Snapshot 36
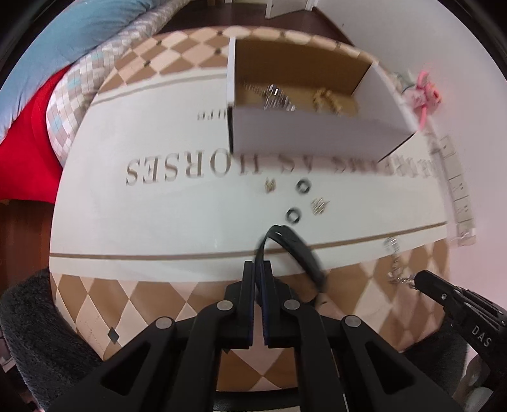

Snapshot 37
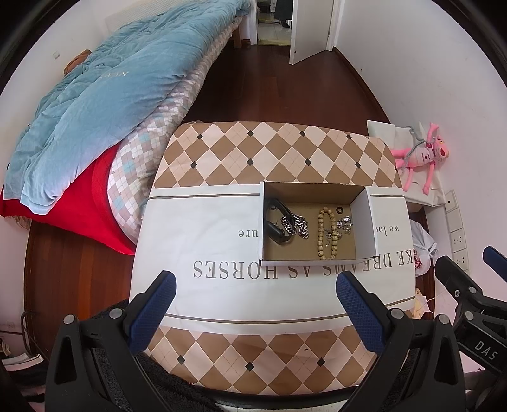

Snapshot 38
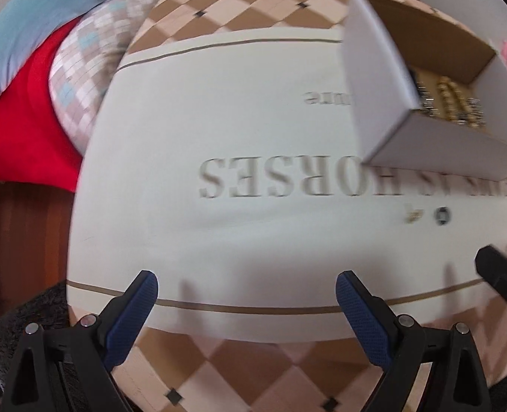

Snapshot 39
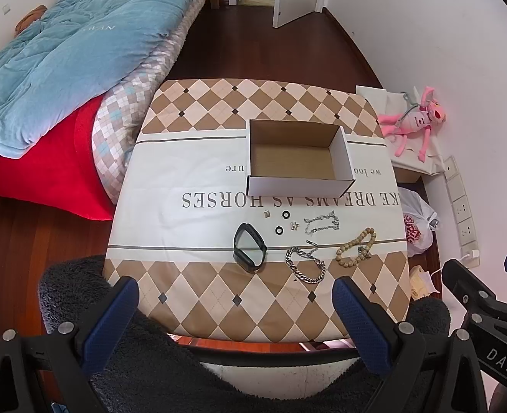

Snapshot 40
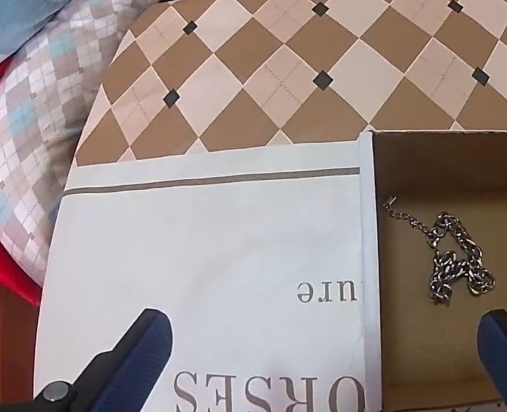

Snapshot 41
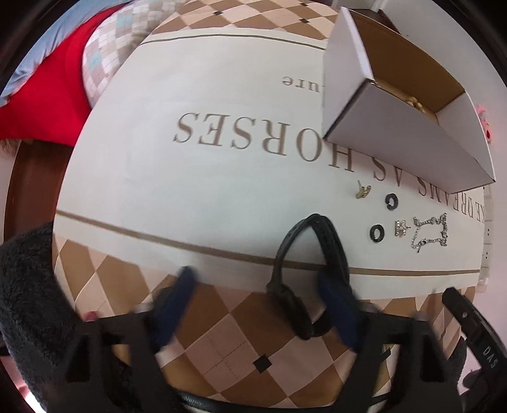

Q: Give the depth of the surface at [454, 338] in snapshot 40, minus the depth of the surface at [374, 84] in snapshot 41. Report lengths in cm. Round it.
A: 11
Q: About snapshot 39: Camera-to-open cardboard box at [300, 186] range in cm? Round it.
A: 39
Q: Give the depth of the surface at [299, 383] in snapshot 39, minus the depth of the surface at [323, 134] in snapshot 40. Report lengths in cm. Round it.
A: 7
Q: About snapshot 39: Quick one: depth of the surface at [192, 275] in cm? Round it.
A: 36
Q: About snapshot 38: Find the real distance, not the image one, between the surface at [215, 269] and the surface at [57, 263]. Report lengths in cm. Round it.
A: 94
